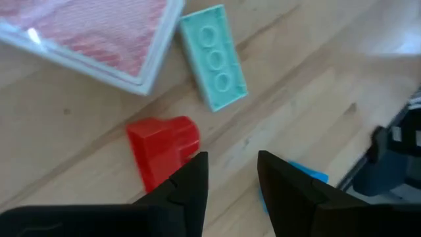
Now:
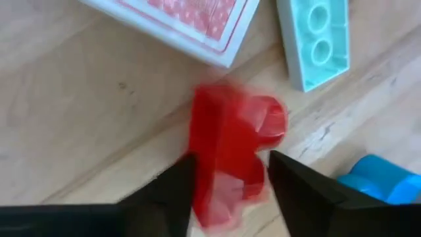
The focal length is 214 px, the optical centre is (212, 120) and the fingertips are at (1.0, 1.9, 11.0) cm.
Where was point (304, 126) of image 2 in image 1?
[225, 139]
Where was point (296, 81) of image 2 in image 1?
[207, 104]
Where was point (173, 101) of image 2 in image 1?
[111, 122]
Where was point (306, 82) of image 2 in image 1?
[214, 104]
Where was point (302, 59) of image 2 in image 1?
[209, 88]
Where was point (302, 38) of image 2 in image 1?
[206, 73]
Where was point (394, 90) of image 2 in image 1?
[295, 109]
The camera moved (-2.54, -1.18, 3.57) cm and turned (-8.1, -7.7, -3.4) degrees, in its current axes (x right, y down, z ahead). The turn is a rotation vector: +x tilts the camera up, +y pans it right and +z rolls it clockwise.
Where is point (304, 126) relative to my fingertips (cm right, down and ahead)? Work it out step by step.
Same point in image 1: (225, 139)
Lens distortion: small
With the camera's turn undone = (225, 139) rotated by (8.1, 7.7, 3.4) degrees = (254, 110)
Shift in x = 254 - 304 = -50 px
Pixels from centre = 254 - 212 = 42 px
Depth = (focal length * move right - pixels from centre * move ahead) / shift = (214 * (-2.54) - 42 * 3.57) / (-50) = (-543.56 - 149.94) / (-50) = -693.5 / (-50) = 13.9 cm
Right of the camera = (x - centre x) * depth / focal length = (304 - 212) * 13.9 / 214 = 6.0 cm
Down from the camera = (y - centre y) * depth / focal length = (126 - 120) * 13.9 / 214 = 0.4 cm
From the fingertips = (right, down, depth) - fingertips = (6.0, 0.4, 13.9) - (1.0, 1.9, 11.0) = (5.0, -1.5, 2.9) cm
Is that point where the fingertips would close? no
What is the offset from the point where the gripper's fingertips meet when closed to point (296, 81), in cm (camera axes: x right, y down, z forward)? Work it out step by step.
Same point in image 1: (207, 104)
Lens distortion: small
With the camera's turn undone = (207, 104) rotated by (8.1, 7.7, 3.4) degrees = (238, 73)
Shift in x = 238 - 296 = -58 px
Pixels from centre = 238 - 212 = 26 px
Depth = (focal length * move right - pixels from centre * move ahead) / shift = (214 * (-2.54) - 26 * 3.57) / (-58) = (-543.56 - 92.82) / (-58) = -636.38 / (-58) = 11.0 cm
Right of the camera = (x - centre x) * depth / focal length = (296 - 212) * 11.0 / 214 = 4.3 cm
Down from the camera = (y - centre y) * depth / focal length = (81 - 120) * 11.0 / 214 = -2.0 cm
From the fingertips = (right, down, depth) - fingertips = (4.3, -2.0, 11.0) - (1.0, 1.9, 11.0) = (3.3, -3.9, 0.0) cm
Is that point where the fingertips would close? no
